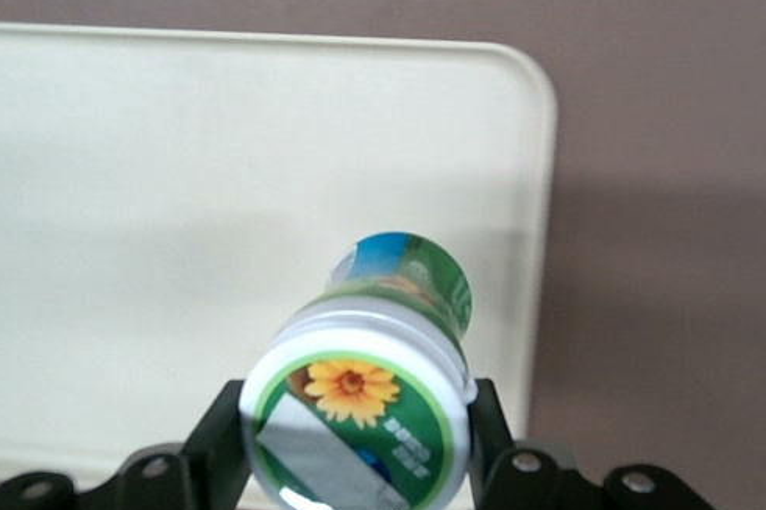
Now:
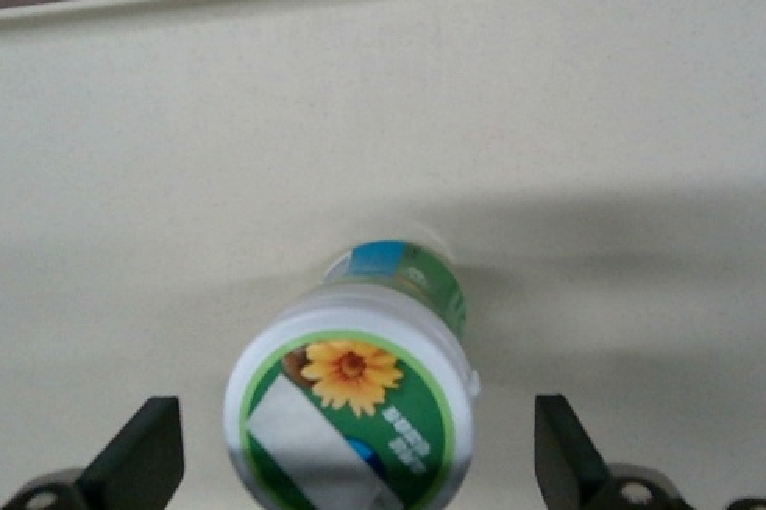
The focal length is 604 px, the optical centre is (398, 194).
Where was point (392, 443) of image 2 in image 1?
moved
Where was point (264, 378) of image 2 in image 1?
moved
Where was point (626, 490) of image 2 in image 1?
on the gripper
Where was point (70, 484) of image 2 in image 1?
on the gripper
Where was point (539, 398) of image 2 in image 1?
on the gripper
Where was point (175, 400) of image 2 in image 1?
on the gripper
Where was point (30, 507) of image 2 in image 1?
on the gripper
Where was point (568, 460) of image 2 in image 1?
on the gripper
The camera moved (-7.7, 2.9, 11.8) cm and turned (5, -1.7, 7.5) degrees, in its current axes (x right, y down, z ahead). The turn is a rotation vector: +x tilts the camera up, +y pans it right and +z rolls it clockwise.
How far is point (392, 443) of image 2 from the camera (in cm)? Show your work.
Match in image 1: it moved, so can't triangulate
Depth ~ 12.7 cm
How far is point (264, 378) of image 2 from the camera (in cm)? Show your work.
Match in image 1: it moved, so can't triangulate
Depth ~ 12.9 cm
